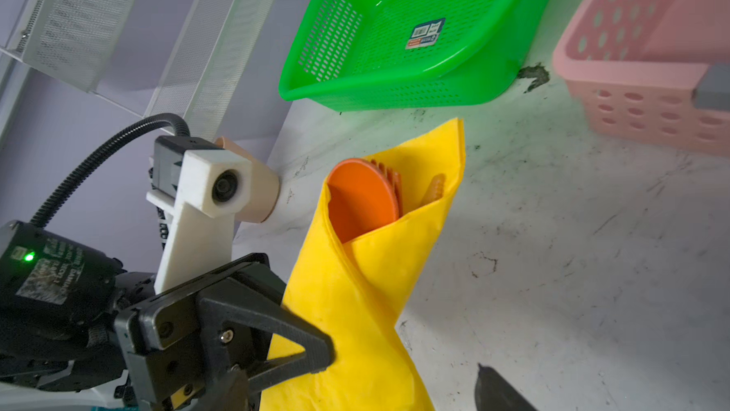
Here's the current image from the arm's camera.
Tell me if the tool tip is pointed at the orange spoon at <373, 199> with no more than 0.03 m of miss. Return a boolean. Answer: false
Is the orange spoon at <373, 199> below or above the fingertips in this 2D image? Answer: above
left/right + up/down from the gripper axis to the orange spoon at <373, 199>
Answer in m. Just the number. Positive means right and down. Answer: [0.009, -0.043]
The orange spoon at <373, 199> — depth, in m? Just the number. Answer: 0.120
